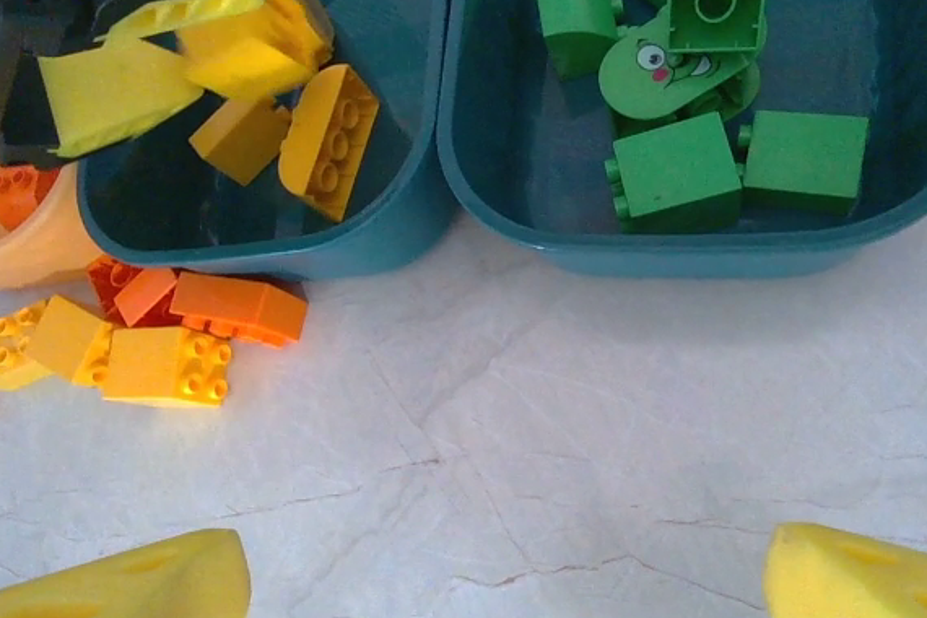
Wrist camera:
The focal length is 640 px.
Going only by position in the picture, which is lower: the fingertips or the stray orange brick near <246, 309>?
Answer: the fingertips
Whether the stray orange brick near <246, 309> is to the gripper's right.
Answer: no
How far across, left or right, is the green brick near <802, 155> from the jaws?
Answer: 108 millimetres to the right
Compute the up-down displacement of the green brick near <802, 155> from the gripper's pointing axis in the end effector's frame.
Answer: 25 millimetres up
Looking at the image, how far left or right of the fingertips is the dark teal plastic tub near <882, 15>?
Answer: 148 millimetres to the right
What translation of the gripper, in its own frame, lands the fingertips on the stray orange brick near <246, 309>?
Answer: 106 millimetres to the left, 42 millimetres down and 173 millimetres forward
